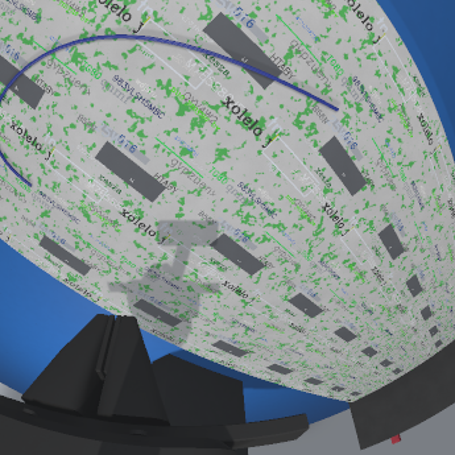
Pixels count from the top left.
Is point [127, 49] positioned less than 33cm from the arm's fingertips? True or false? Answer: true
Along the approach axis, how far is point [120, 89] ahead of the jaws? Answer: 17.5cm
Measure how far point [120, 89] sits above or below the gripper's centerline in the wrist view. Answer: up: 8.5cm
